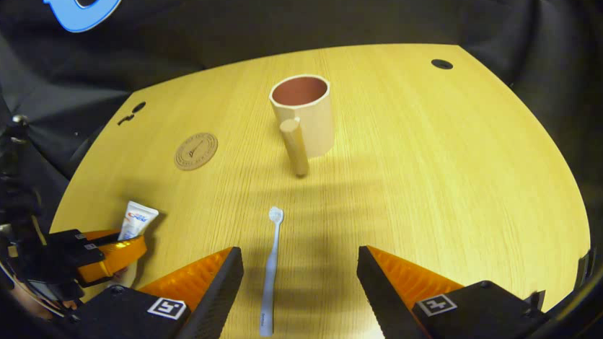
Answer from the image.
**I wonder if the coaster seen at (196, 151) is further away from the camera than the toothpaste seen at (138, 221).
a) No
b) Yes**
b

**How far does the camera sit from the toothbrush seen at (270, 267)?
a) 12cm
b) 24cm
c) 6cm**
b

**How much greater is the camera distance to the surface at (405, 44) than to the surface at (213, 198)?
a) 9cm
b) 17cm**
b

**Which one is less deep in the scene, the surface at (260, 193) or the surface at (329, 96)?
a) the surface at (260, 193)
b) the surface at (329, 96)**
b

